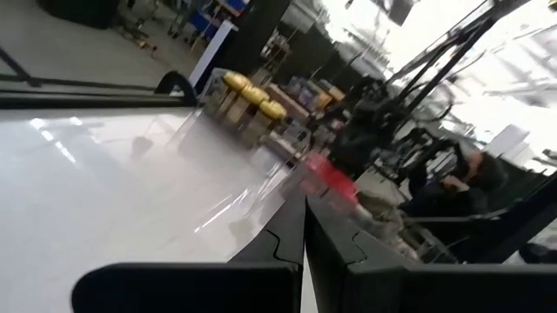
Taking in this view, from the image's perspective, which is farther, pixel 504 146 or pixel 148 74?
pixel 504 146

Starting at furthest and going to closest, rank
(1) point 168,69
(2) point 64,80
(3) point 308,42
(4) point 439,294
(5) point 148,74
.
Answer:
1. (3) point 308,42
2. (1) point 168,69
3. (5) point 148,74
4. (2) point 64,80
5. (4) point 439,294

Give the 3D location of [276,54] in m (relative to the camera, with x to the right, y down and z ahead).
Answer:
(-0.054, -1.439, 3.873)

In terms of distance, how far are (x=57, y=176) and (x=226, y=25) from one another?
2.736 metres

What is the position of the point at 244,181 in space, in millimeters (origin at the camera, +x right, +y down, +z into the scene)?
(-66, 41, 518)

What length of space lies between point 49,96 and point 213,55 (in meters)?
2.628

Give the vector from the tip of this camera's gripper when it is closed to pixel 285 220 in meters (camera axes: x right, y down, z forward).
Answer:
(-0.009, -0.002, -0.030)

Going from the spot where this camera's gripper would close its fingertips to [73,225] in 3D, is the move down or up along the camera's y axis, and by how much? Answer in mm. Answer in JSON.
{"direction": "down", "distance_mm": 41}

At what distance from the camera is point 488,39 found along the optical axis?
344.0 cm

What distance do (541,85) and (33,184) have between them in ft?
16.168

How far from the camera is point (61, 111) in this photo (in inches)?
14.13

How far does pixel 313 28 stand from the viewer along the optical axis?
374.3 centimetres

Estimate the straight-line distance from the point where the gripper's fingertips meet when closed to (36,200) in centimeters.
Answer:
26.7

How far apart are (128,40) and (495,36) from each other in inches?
174.44

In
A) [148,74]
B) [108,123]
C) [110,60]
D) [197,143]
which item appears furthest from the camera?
[148,74]

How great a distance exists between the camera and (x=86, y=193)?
11.29 inches

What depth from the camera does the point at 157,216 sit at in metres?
0.323

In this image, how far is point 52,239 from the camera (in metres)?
0.232

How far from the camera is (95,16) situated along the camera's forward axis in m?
2.900

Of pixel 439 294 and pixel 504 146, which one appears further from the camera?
pixel 504 146

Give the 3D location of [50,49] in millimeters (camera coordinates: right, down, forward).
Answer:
(-1730, -822, 2103)

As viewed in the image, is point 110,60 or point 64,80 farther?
point 110,60

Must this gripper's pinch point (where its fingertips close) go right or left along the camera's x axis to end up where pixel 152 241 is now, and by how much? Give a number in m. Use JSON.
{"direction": "left", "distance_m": 0.143}

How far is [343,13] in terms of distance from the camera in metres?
3.870

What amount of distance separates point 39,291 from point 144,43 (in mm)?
4046

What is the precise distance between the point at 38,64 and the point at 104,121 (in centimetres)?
209.4

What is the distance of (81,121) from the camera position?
1.209 ft
